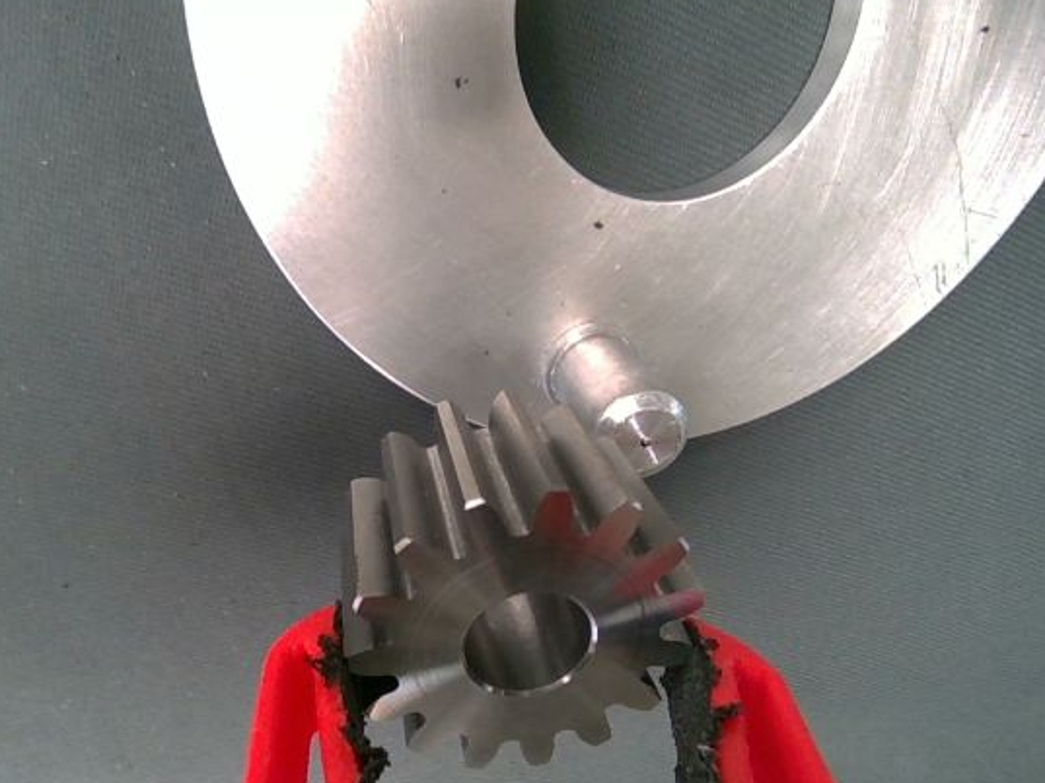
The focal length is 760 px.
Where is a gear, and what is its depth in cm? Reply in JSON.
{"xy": [518, 581], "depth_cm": 8.2}
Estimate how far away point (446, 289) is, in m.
0.117
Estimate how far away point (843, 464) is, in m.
0.157
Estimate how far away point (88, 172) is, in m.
0.110
